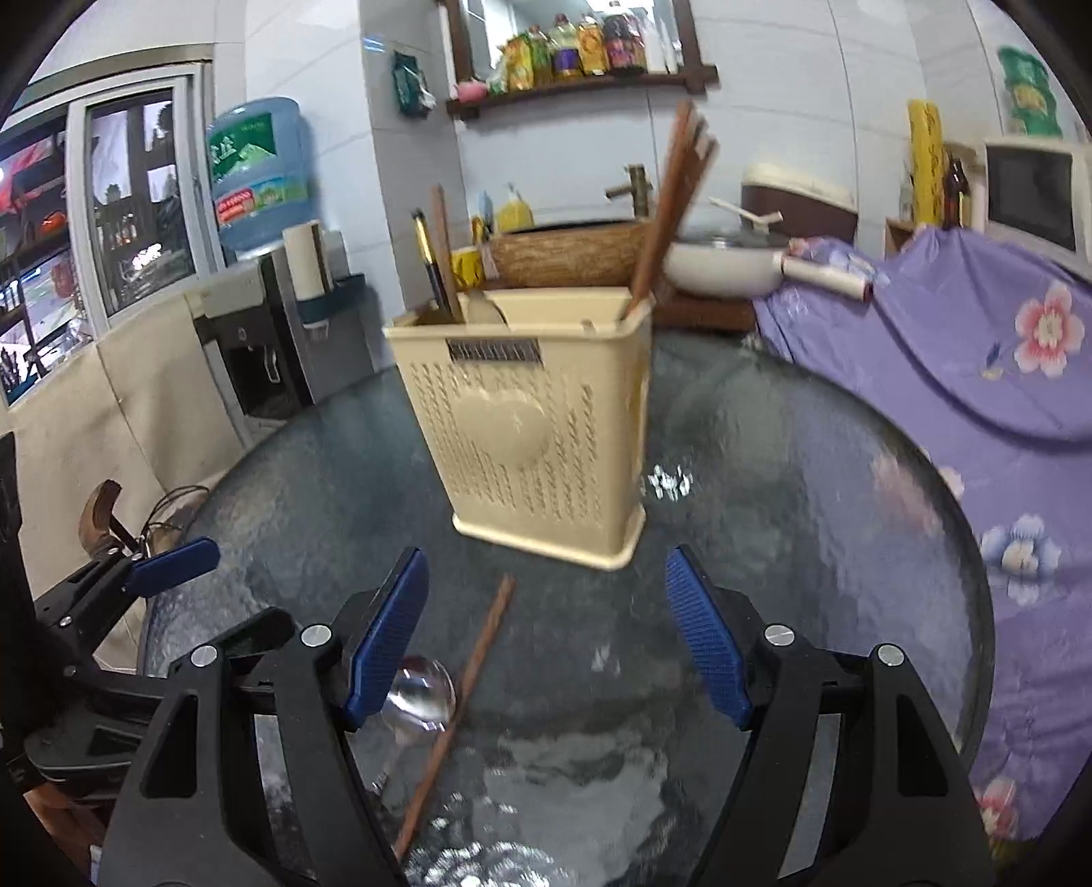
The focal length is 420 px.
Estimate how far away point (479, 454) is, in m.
0.248
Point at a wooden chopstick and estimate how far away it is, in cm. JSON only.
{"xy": [486, 636], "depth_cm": 22.7}
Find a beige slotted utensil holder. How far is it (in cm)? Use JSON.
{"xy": [529, 411], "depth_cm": 21.1}
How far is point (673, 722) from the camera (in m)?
0.167
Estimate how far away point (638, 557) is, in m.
0.265
